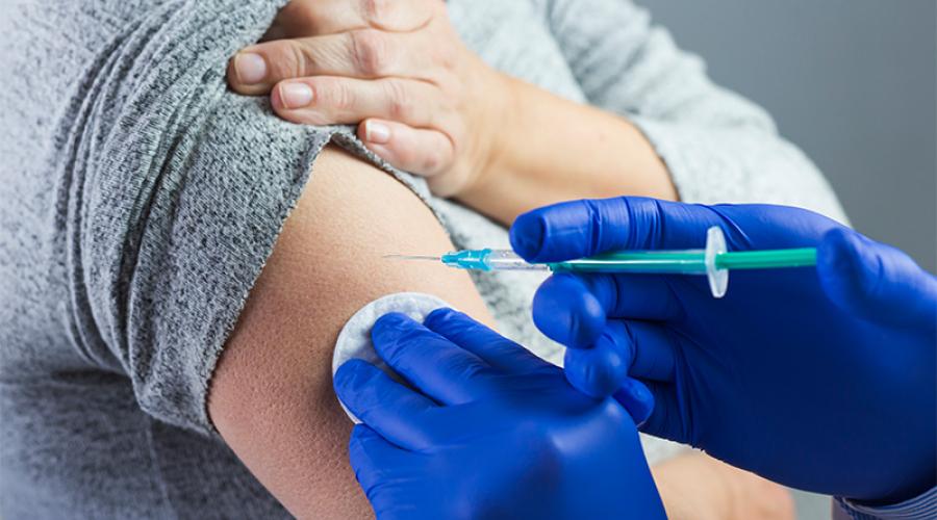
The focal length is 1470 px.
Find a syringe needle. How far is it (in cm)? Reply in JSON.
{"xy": [413, 257], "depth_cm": 55.4}
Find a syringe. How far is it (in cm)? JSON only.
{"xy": [641, 261], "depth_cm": 48.9}
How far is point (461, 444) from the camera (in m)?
0.489
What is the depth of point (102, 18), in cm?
57.9
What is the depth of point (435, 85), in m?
0.638
